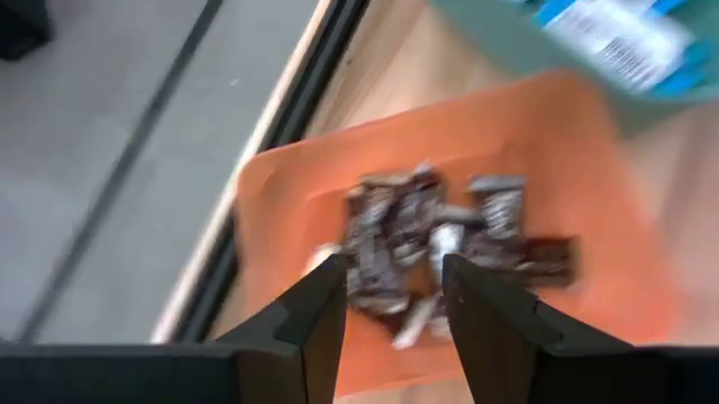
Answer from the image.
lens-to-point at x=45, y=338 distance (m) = 1.33
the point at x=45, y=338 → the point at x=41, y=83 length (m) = 1.11
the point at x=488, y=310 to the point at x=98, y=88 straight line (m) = 1.93
